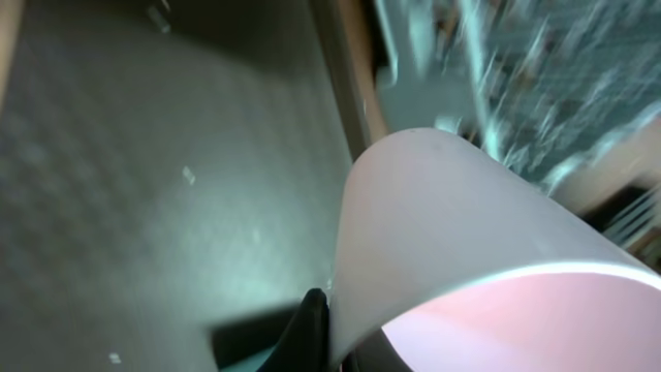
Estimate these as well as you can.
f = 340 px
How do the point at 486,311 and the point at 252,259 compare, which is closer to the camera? The point at 486,311.
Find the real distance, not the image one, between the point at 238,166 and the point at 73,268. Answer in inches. About 4.8 in, straight-line.
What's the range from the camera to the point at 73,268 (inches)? Its depth is about 8.3 in.
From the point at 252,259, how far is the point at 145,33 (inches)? Close to 6.6 in.
